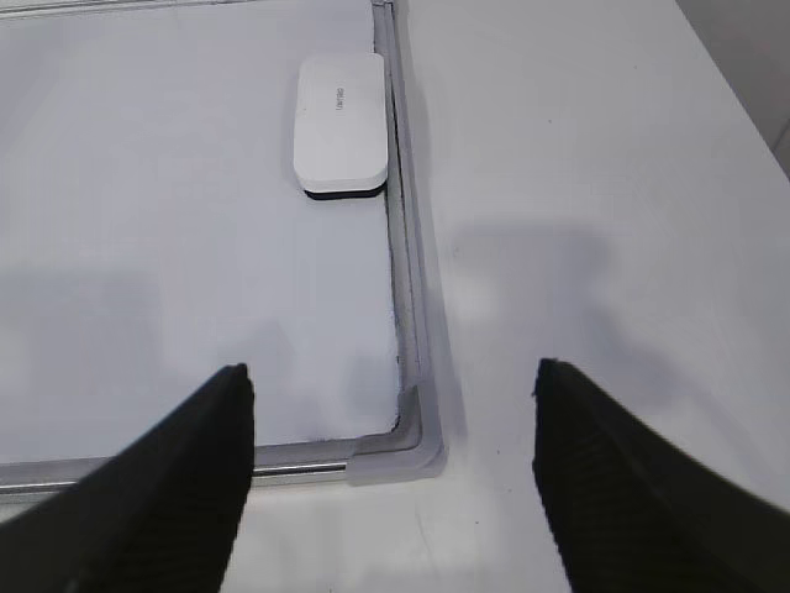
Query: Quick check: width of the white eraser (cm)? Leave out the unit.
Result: 6.0
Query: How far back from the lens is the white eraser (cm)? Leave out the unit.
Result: 38.8
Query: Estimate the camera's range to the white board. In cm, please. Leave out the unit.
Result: 37.9
